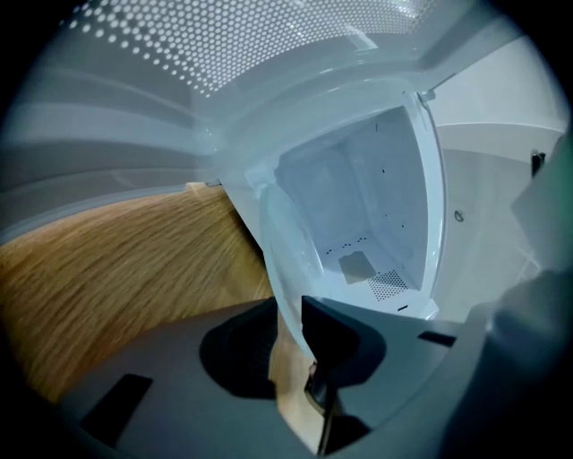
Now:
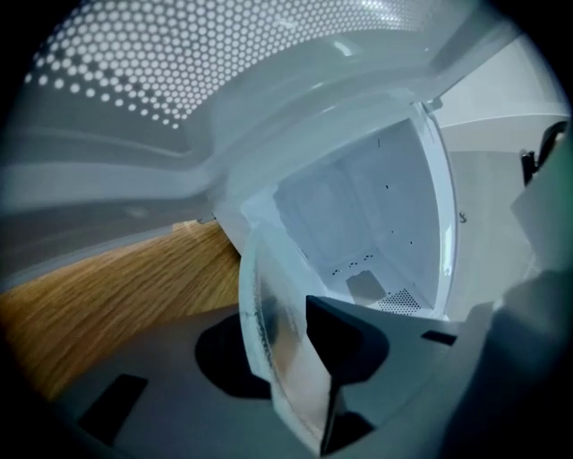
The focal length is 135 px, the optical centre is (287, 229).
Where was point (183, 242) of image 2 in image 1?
[191, 203]
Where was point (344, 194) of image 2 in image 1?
[342, 176]
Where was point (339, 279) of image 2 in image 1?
[333, 258]
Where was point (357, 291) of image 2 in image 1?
[349, 270]
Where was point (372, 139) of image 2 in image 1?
[370, 123]
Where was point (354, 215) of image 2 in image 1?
[350, 198]
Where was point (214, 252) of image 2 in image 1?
[218, 215]
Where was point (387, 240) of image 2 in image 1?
[380, 224]
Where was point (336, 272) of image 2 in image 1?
[330, 252]
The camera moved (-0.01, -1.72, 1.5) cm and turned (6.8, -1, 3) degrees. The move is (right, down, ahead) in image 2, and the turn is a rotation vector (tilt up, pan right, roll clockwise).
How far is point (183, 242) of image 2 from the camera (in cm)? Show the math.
Match in image 1: (191, 203)
Lens distortion: too large to triangulate
Estimated depth ≈ 9.7 cm
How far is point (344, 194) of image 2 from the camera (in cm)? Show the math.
Match in image 1: (342, 176)
Lens distortion: small
Corrected for the turn = (342, 176) rotated by (-6.8, 1, -3) degrees = (340, 191)
Parallax in x = 340 - 344 = -4 px, too small to triangulate
Estimated depth ≈ 32.6 cm
